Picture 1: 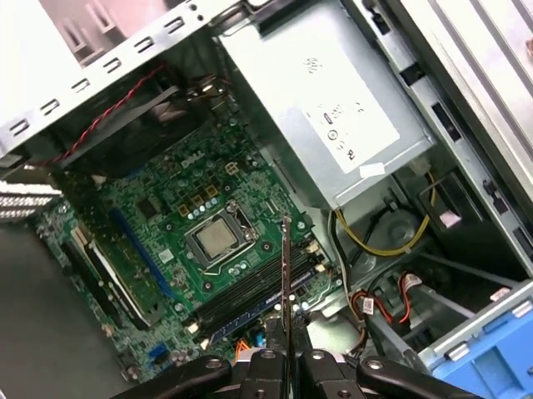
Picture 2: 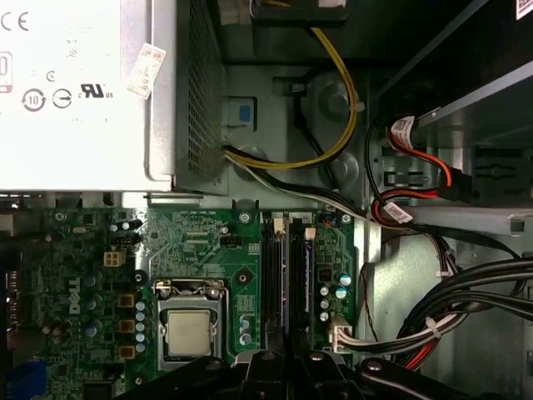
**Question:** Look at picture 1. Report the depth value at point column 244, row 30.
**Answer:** 20.8 centimeters

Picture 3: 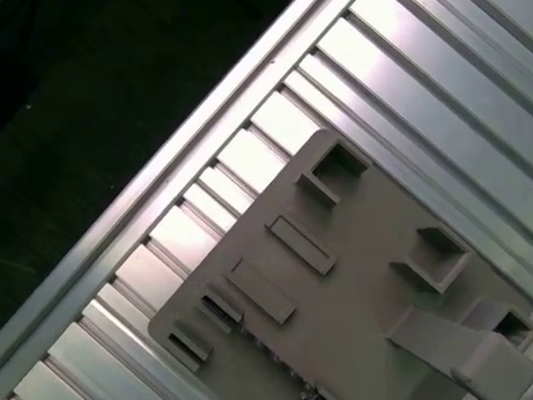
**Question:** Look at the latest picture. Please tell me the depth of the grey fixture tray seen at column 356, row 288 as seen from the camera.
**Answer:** 34.4 centimeters

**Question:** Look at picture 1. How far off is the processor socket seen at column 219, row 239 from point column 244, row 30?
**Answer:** 20.4 centimeters

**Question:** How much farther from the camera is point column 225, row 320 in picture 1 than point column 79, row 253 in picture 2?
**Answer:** 10.8 centimeters

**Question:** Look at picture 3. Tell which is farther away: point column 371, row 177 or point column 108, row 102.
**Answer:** Point column 108, row 102

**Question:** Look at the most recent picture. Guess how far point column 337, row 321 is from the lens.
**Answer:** 34.1 centimeters

